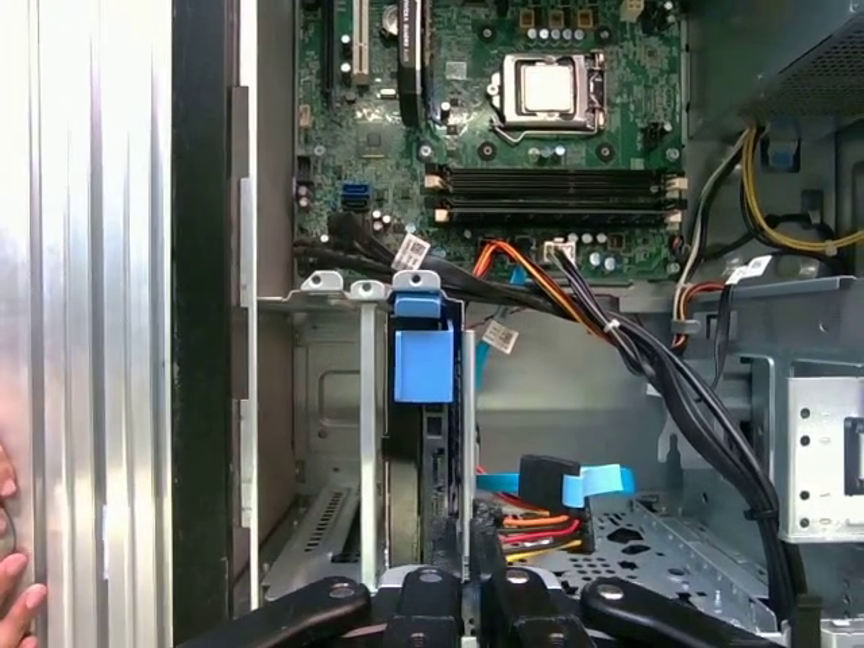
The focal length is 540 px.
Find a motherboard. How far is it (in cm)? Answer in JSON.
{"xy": [463, 122], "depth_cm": 33.5}
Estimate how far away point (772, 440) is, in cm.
25.1
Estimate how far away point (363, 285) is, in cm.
19.5
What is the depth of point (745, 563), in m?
0.268
